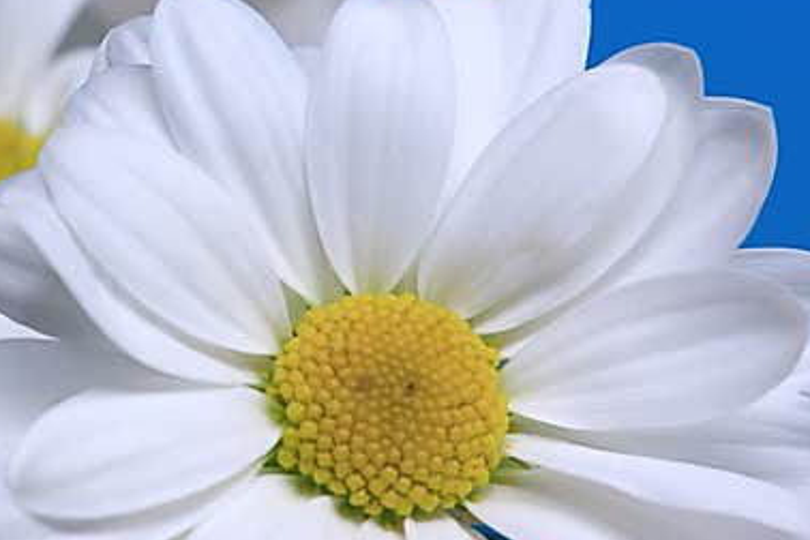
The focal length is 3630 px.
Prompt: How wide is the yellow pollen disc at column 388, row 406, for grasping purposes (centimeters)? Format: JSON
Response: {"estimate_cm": 1.4}

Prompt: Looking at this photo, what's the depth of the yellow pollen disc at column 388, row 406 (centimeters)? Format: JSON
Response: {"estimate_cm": 19.7}

